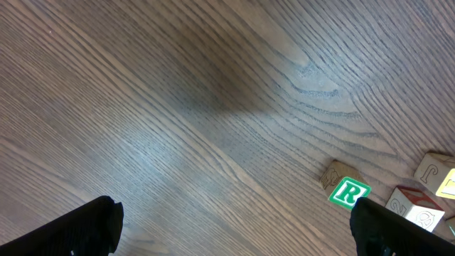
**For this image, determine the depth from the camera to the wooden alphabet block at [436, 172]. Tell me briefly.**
Estimated at 210 millimetres.

